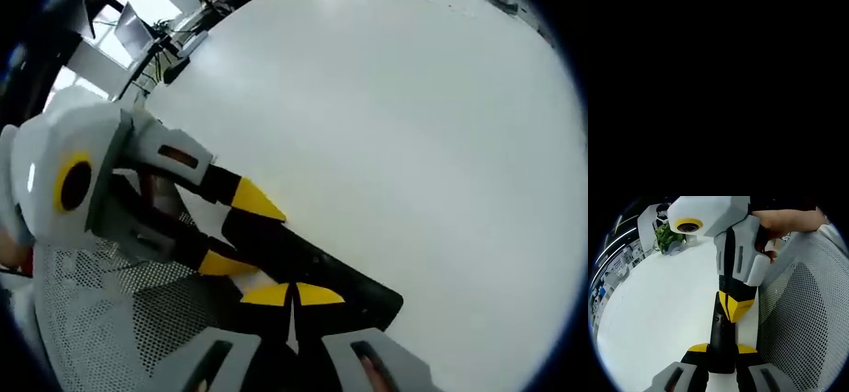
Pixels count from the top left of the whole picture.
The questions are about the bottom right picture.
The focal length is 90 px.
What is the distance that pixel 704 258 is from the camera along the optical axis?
1.098 feet

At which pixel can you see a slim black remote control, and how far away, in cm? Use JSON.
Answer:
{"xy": [720, 337], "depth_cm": 11.1}

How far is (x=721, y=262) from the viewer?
110 mm

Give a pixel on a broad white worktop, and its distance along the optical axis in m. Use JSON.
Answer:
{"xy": [657, 314], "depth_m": 0.160}

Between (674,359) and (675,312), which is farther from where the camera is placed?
(675,312)

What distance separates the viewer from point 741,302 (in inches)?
3.79

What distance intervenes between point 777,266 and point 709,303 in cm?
18.5

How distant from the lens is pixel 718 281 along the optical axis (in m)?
0.226

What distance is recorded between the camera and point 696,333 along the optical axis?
138mm

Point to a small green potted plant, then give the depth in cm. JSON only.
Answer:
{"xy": [667, 238], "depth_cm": 38.3}

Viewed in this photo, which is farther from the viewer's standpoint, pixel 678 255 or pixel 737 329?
pixel 678 255

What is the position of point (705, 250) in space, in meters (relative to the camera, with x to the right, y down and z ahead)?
(-0.097, -0.273, 0.405)

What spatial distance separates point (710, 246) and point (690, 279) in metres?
0.351

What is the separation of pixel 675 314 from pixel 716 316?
0.306ft

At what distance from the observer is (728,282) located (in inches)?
4.52

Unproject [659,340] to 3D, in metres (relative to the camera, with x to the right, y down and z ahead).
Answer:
(-0.126, 0.077, 0.122)

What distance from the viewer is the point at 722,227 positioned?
2.90 inches

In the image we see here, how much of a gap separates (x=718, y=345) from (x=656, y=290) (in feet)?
0.835

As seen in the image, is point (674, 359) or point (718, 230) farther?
point (674, 359)

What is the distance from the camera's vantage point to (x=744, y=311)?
11.0 cm
